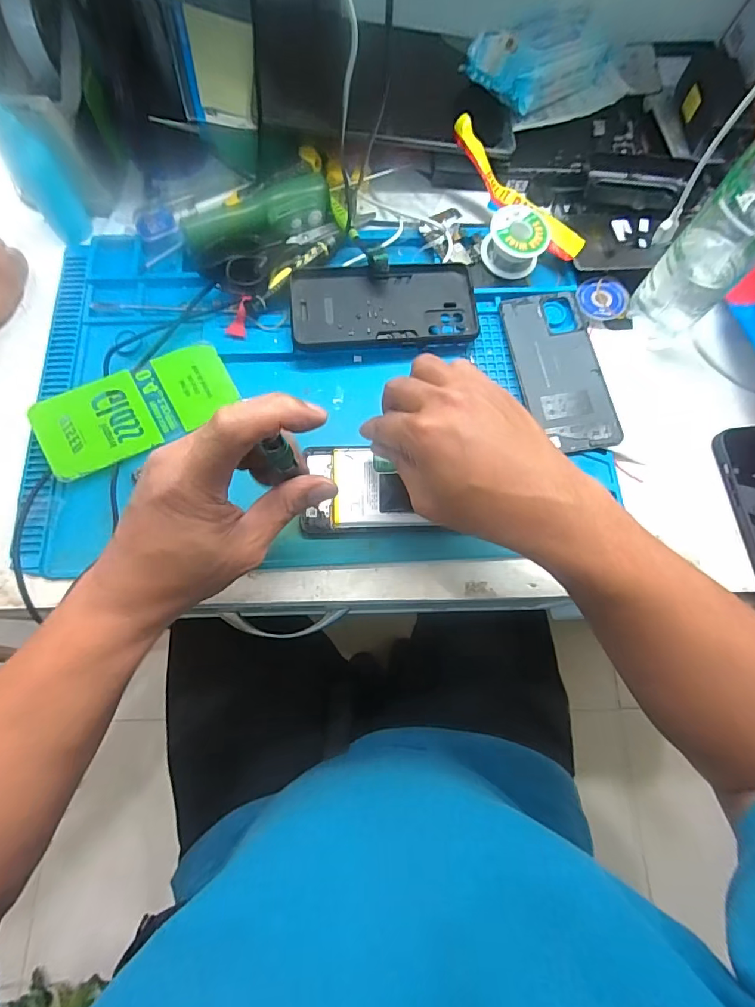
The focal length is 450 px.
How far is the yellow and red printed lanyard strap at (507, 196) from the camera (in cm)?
42.0
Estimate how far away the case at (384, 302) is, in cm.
40.4
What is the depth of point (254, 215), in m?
0.39
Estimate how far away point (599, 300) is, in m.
0.41
